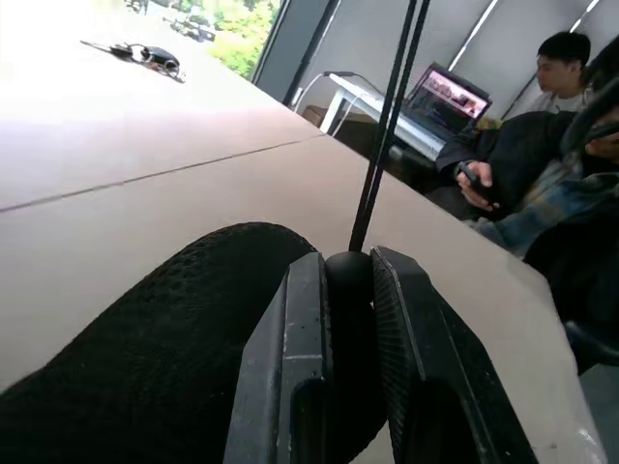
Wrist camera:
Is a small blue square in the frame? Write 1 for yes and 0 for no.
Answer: 0
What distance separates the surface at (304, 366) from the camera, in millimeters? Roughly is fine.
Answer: That's 61 millimeters.
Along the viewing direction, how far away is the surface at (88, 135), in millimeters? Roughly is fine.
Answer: 283 millimeters.
